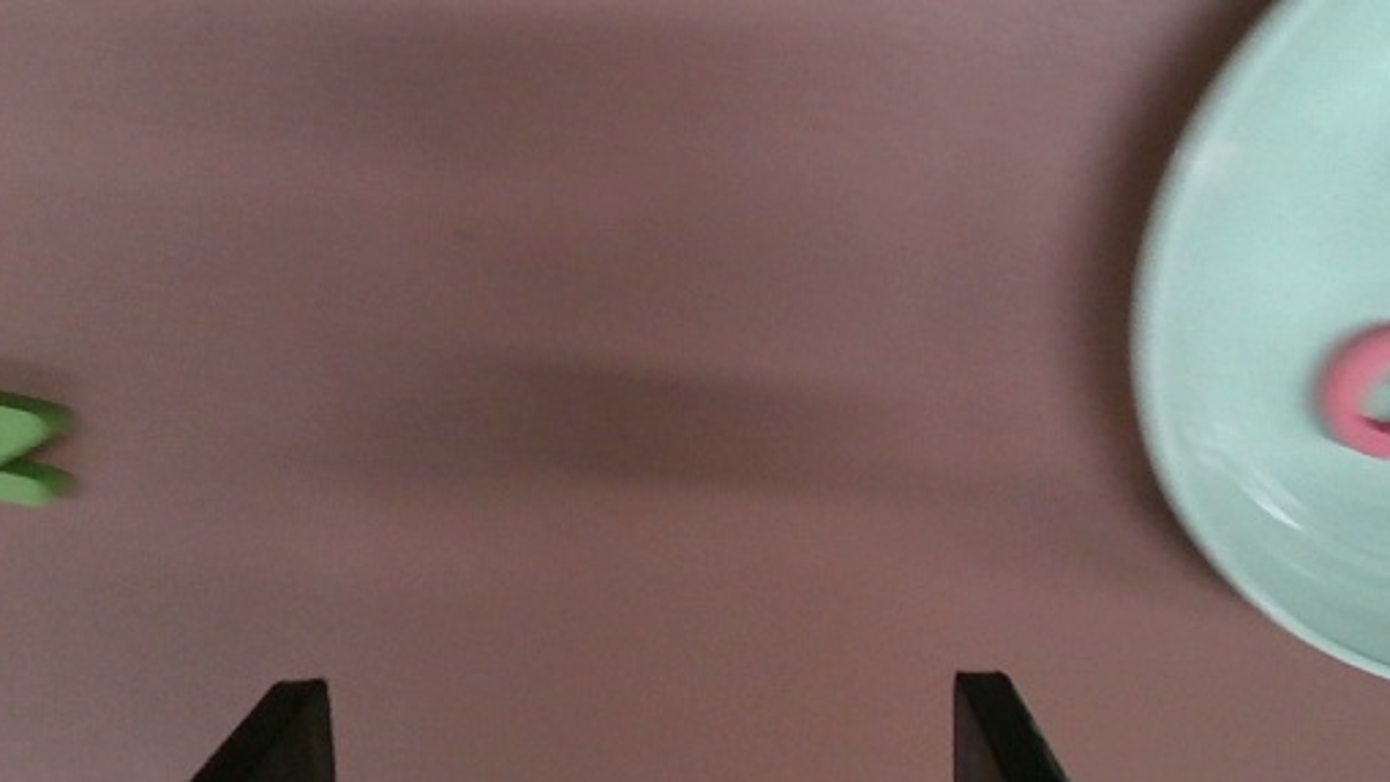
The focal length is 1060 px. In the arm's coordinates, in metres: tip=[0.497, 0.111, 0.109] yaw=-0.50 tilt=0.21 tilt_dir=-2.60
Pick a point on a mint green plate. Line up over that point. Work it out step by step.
Mint green plate: pixel (1301, 230)
Spot straight below the gripper: (713, 411)
Offset right in the image ≈ 0.136 m
Offset up in the image ≈ 0.051 m
Image right, in the arm's axes = (cos(yaw), sin(yaw)) = (cos(-0.50), sin(-0.50)) = (0.878, -0.479)
Image up, in the arm's axes = (-sin(yaw), cos(yaw)) = (0.479, 0.878)
Move = offset right × image right + offset up × image up = 0.136 × (0.878, -0.479) + 0.051 × (0.479, 0.878) = (0.144, -0.020) m
New position = tip + move = (0.497, 0.111) + (0.144, -0.020) = (0.641, 0.091) m
Length of the move = √(0.144² + (-0.020)²) = 0.145 m
Lined up to begin with (within 0.02 m)? 0.145 ≥ 0.02, so no
